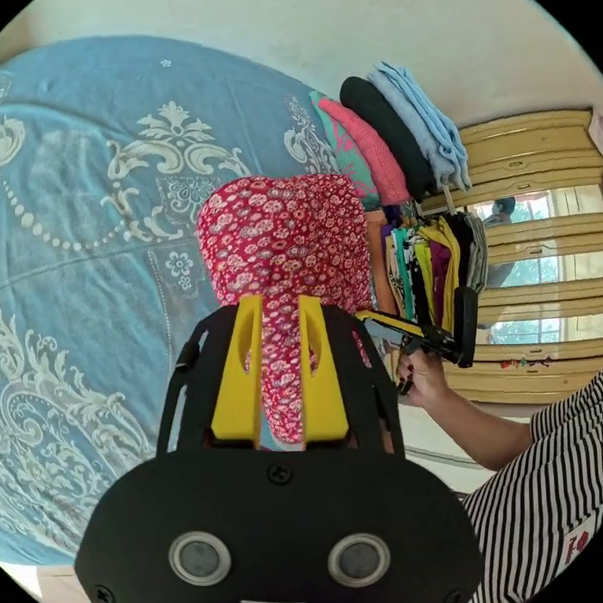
I want to know how far the surface at column 159, row 254 is from the camera. Tell me briefly.

It's about 0.275 metres away.

Is the surface at column 337, row 123 farther from the camera than the surface at column 179, row 267? Answer yes or no.

yes

Estimate how far from the lens the surface at column 198, row 299 is. Tell me briefly.

Roughly 0.317 metres from the viewpoint.

